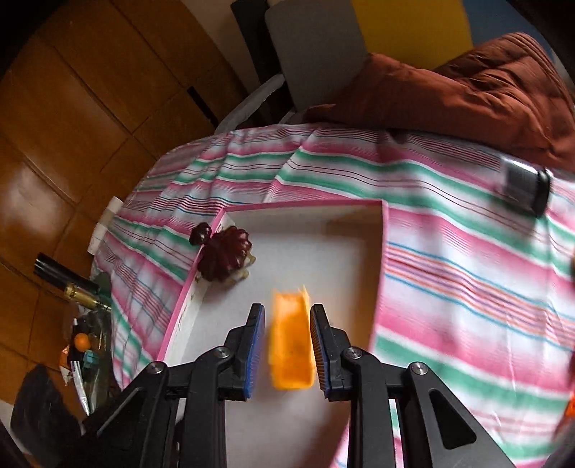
Of the block at column 291, row 345 and the box wall at column 187, row 298, the shallower in depth is the block.
Relative to the camera, the spot at column 308, row 165 sits at a depth of 27.7 centimeters.
The spot at column 128, row 109 has a depth from the camera of 62.7 centimeters.
The scene depth at the spot at column 133, row 392 is 4.9 centimeters.
The estimated distance from the spot at column 128, row 109 to the box wall at column 187, row 298 is 97.5 centimeters.
